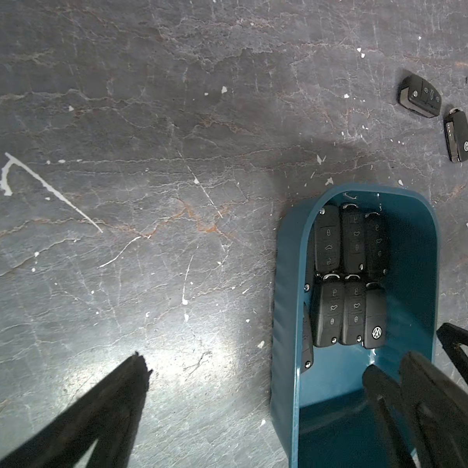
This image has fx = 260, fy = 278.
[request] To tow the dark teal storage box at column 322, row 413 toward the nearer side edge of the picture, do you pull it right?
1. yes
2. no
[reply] 1.
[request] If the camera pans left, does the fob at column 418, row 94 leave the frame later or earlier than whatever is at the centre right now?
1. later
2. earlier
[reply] 2.
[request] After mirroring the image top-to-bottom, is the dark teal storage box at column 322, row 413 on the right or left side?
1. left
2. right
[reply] 2.
